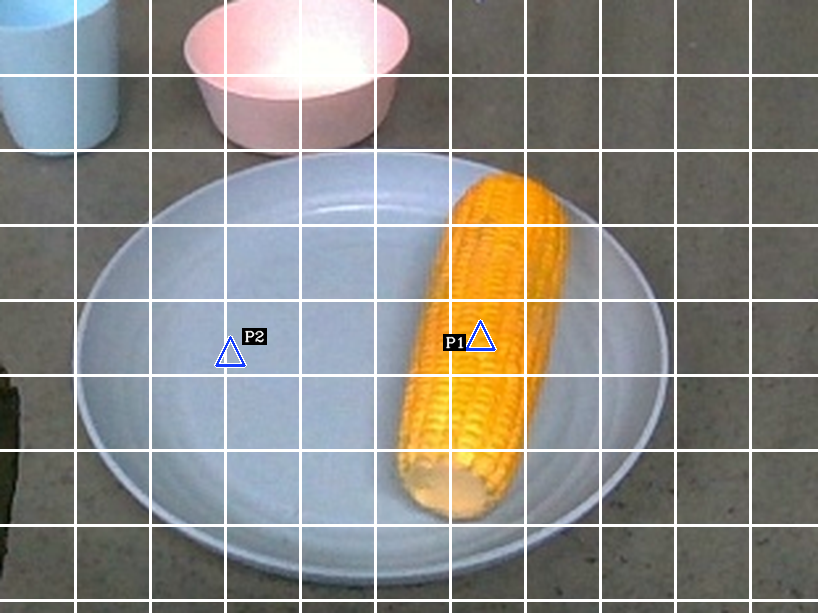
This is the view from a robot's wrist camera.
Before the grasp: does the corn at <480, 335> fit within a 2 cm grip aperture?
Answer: No
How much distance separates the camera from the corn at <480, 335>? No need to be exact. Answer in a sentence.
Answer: Measured from the camera, the corn at <480, 335> is 37 cm away.
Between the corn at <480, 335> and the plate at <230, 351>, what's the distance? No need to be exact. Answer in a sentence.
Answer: The estimated distance from the plate at <230, 351> to the corn at <480, 335> is 11 cm.
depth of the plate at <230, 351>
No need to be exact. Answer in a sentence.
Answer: The scene depth at the plate at <230, 351> is 42 cm.
